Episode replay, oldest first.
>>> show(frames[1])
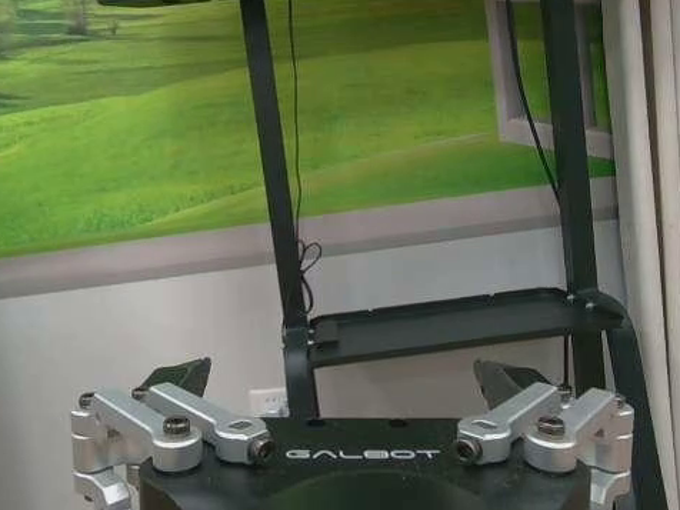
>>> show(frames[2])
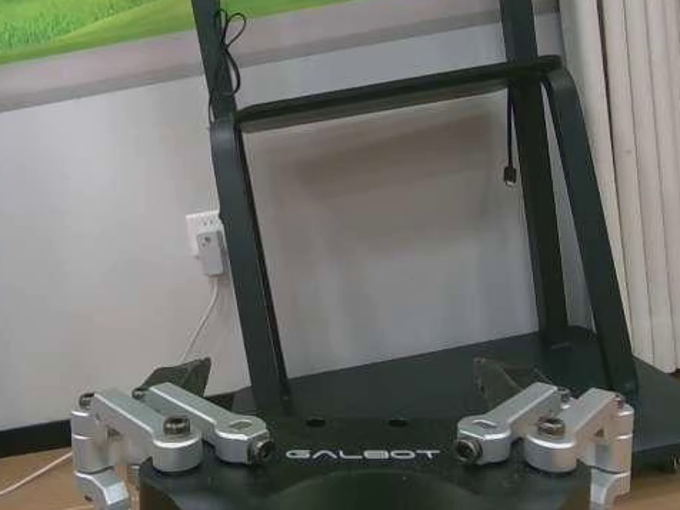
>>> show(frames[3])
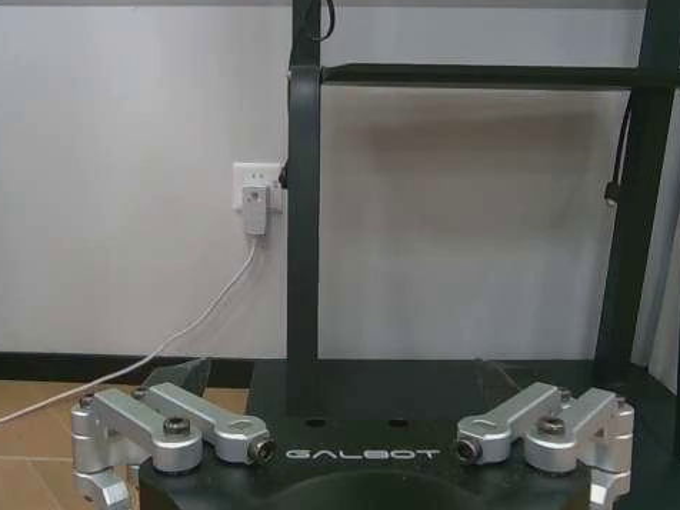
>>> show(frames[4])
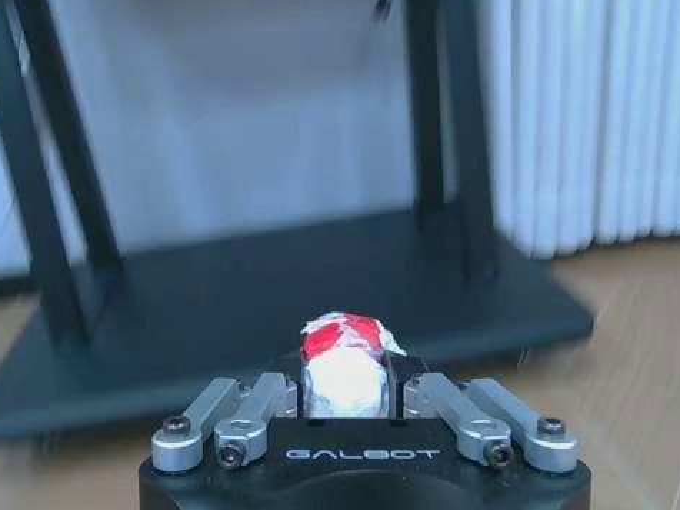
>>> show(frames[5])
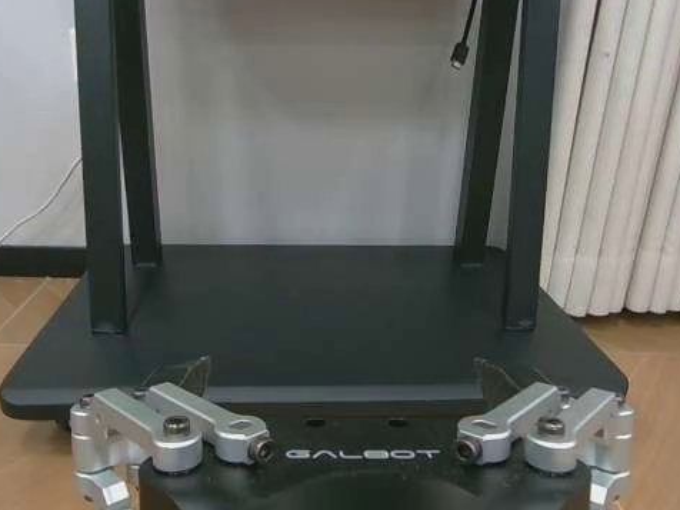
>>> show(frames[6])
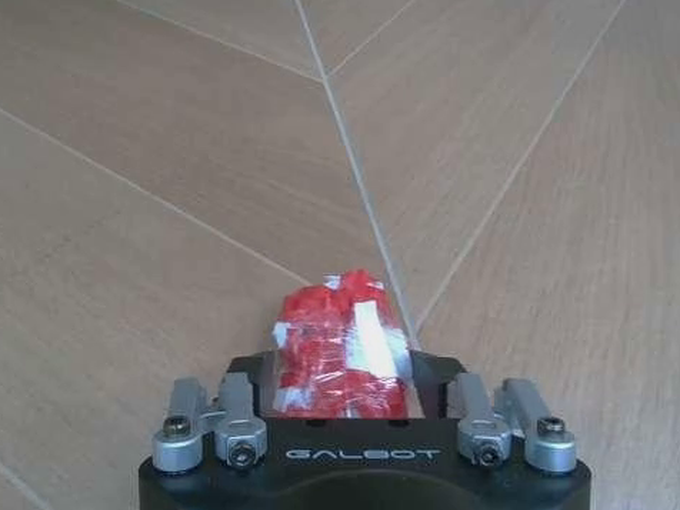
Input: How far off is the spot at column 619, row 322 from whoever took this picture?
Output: It's 25.9 centimeters away.
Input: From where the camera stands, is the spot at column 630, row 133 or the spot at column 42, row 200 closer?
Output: That would be the spot at column 42, row 200.
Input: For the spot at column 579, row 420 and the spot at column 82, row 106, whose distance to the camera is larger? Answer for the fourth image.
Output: It would be the spot at column 82, row 106.
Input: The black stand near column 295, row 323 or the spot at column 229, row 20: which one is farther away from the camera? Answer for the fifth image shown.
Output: My answer is the spot at column 229, row 20.
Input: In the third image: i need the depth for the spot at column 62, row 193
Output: That's 98.2 centimeters.
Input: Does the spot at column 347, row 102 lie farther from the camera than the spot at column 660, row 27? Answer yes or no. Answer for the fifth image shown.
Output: Yes.
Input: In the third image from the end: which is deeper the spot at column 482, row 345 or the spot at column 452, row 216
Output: The farther one is the spot at column 452, row 216.
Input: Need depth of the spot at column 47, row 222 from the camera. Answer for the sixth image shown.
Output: That's 26.3 centimeters.
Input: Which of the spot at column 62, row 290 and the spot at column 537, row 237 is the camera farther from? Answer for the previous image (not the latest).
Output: The spot at column 62, row 290.
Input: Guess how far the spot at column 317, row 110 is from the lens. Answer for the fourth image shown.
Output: Somewhere near 94.0 centimeters.
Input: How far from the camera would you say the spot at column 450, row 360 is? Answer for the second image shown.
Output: 107.4 centimeters, roughly.
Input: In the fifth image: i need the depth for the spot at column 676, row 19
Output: Maybe 77.9 centimeters.
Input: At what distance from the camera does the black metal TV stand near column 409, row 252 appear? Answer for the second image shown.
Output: I'd estimate 113.3 centimeters.
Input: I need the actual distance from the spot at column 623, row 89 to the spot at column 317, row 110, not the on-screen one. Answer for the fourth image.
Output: Around 46.8 centimeters.
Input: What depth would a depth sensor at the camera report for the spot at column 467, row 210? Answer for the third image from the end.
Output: The spot at column 467, row 210 sits about 70.1 centimeters away.
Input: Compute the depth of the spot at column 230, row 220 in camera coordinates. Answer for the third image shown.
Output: Somewhere near 100.0 centimeters.
